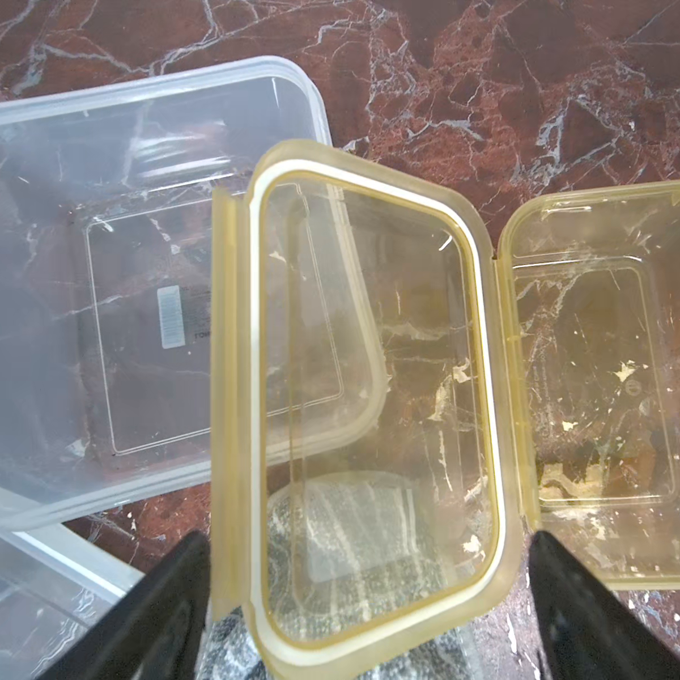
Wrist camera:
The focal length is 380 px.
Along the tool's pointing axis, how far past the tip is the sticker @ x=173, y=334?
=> 14.2 cm
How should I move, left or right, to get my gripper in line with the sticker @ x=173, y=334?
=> Left
